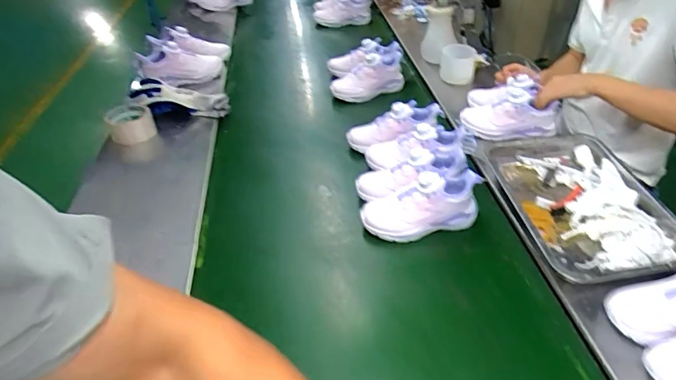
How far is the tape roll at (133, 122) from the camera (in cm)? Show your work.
Edges: (105, 125), (155, 125)
Physical size ≈ 12.2 cm
Size in the image = 155 - 105 = 50 px
Focal length ≈ 430 px
Distance from the camera = focal length × physical size / size in the image = 430 × 12.2 / 50 = 104.9 cm
